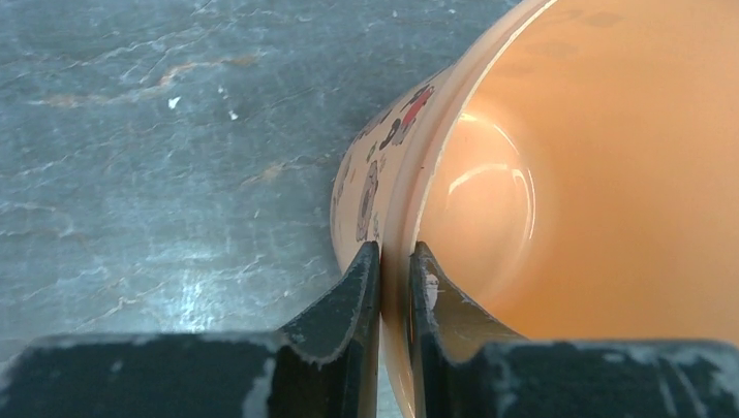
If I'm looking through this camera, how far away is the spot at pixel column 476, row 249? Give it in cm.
27.3 cm

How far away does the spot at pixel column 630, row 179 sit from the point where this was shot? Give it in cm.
24.6 cm

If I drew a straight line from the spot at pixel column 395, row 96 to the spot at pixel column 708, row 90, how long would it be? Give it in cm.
25.6 cm

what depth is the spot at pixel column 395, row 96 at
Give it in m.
0.413 m

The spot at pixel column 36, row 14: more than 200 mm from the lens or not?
yes

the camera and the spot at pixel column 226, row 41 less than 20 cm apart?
no

